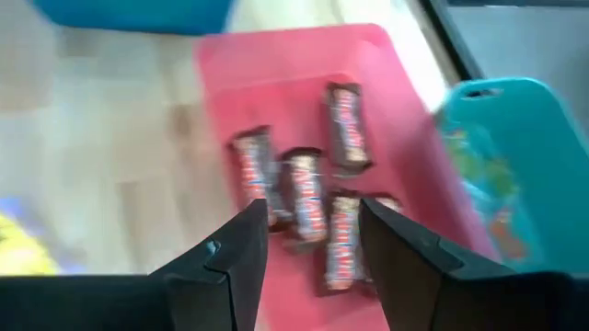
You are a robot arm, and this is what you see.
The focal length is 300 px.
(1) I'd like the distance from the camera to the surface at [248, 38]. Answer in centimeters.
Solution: 24.7 centimeters
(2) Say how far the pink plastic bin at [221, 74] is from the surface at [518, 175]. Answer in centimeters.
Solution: 34.0 centimeters
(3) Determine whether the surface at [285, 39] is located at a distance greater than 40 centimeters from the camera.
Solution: no
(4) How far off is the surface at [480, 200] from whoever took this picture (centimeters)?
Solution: 31.7 centimeters
